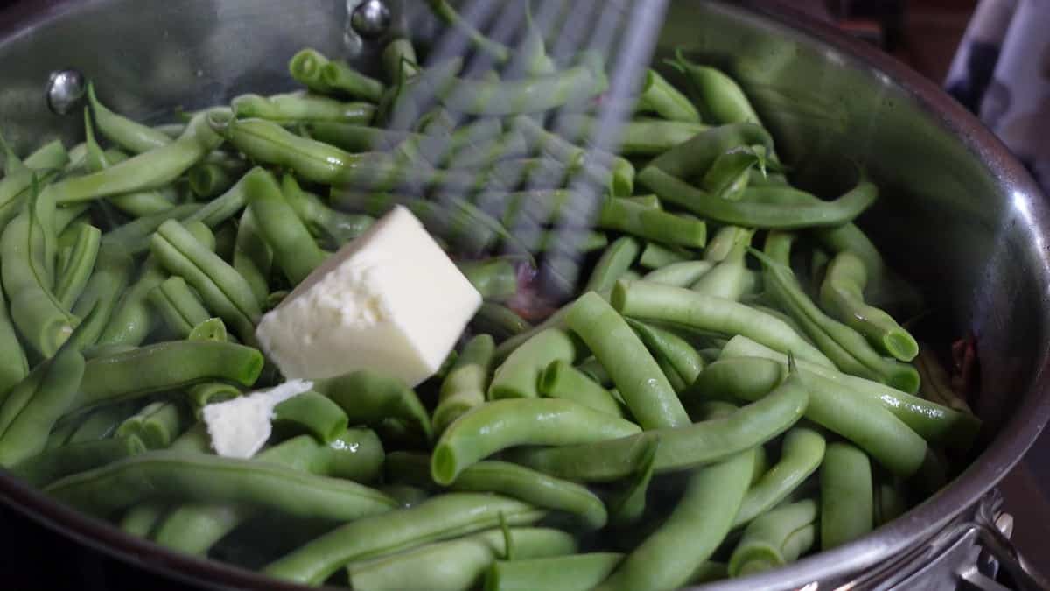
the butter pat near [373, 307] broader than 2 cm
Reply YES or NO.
YES.
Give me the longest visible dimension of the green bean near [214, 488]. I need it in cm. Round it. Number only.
7
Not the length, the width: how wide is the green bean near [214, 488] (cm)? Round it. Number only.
1
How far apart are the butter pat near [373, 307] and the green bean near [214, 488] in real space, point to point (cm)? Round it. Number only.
7
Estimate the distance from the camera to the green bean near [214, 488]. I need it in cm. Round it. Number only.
33
